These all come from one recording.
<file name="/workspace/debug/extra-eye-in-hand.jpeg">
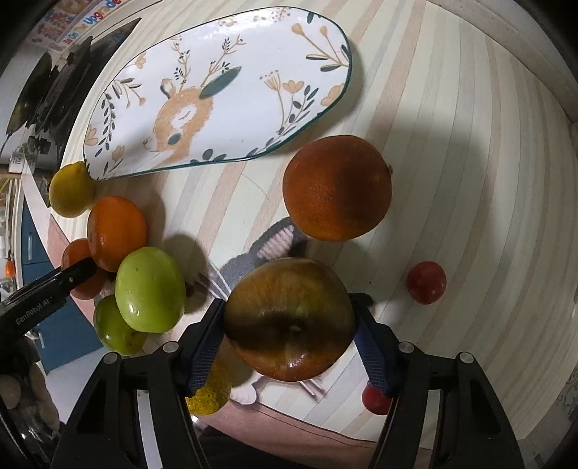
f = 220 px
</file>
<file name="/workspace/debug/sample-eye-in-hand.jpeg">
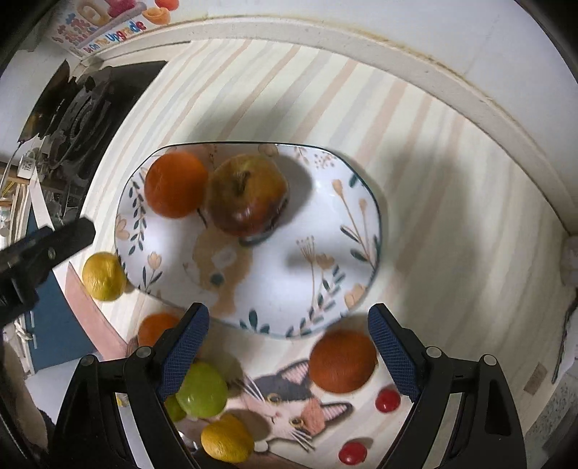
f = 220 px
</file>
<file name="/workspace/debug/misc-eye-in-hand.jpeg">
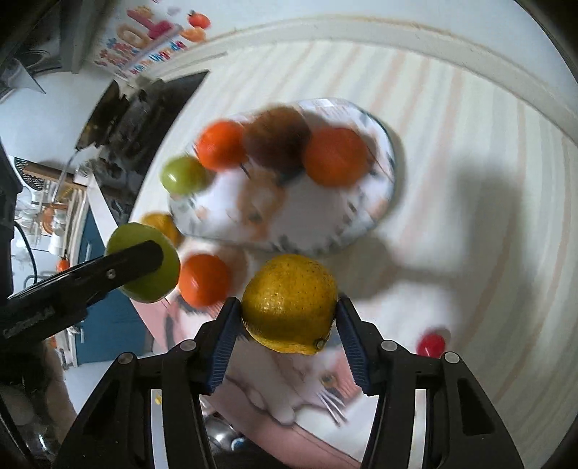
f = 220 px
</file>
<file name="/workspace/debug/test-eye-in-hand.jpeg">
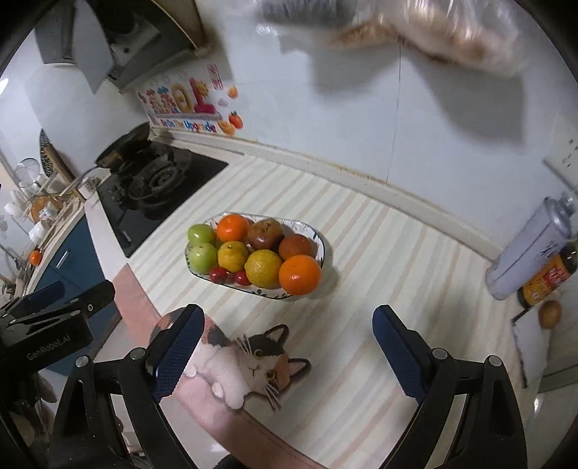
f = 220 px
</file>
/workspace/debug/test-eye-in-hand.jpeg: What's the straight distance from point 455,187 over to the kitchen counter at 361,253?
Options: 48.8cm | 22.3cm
22.3cm

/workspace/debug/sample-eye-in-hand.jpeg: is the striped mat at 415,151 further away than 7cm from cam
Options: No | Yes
Yes

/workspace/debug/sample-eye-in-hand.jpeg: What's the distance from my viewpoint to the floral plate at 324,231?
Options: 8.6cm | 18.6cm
18.6cm

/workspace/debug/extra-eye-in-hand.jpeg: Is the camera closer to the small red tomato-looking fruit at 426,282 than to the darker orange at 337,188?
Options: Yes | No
No

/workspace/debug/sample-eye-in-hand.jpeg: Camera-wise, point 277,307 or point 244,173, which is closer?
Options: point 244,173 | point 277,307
point 244,173

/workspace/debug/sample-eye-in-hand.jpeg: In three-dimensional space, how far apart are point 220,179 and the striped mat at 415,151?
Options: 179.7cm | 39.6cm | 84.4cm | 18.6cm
18.6cm

